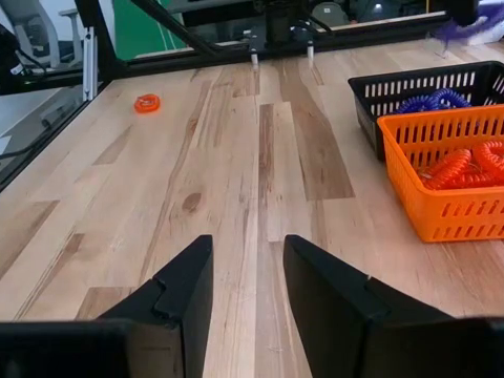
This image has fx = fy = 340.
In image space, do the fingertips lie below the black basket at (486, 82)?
Yes.
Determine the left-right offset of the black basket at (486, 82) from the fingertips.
Right 0.273 m.
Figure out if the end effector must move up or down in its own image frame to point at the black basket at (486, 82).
Up.
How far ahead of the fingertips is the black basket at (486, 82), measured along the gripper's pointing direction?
0.282 m.
